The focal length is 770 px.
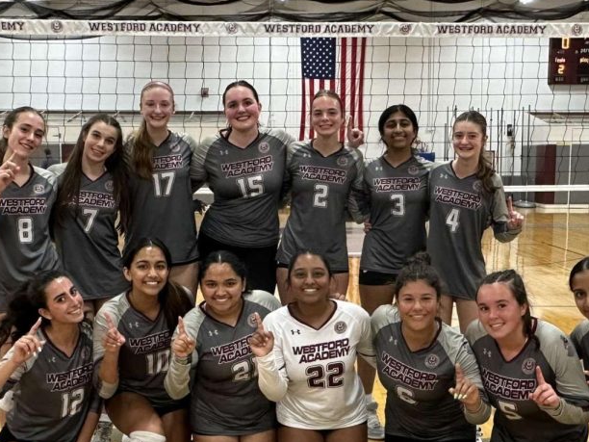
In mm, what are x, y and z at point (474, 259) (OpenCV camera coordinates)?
(853, 184, 3640)

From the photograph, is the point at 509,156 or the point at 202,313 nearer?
the point at 202,313

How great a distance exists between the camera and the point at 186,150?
3.70m

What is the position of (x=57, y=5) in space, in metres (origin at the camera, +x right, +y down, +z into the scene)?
(-5.06, -4.58, 16.95)

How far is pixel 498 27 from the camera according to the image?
20.7 ft

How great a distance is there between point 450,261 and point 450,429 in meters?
0.98

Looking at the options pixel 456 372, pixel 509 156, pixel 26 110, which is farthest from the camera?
pixel 509 156

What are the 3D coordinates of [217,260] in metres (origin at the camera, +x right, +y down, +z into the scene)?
(-0.29, 0.15, 2.97)

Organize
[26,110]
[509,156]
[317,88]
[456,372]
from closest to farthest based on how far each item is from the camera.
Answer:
[456,372] → [26,110] → [317,88] → [509,156]

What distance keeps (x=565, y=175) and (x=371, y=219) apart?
16.7 meters

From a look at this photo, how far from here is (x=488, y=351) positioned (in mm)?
2812

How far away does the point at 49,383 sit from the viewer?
287cm

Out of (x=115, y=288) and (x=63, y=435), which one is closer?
(x=63, y=435)

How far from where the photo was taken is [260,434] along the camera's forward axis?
9.84 ft

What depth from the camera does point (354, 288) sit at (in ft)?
26.8

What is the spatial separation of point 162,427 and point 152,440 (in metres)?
0.12

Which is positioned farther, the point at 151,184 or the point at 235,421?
the point at 151,184

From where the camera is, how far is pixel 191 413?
10.1 ft

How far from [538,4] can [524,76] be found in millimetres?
1694

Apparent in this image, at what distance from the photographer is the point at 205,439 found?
2.98 metres

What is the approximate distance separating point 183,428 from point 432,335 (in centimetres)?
108

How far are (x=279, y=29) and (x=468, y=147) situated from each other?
3255 mm

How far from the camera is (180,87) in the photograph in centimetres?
1875
